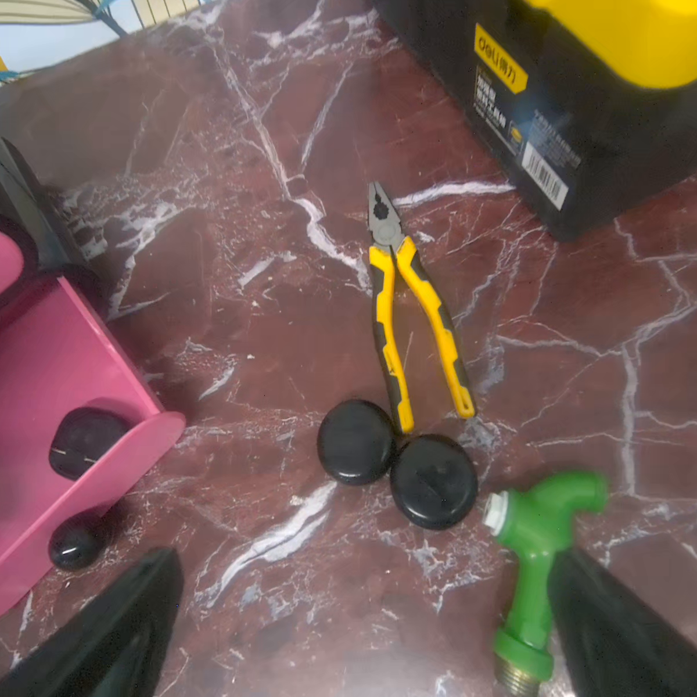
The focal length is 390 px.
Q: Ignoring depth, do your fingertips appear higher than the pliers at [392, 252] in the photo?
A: no
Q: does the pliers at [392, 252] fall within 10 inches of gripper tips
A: yes
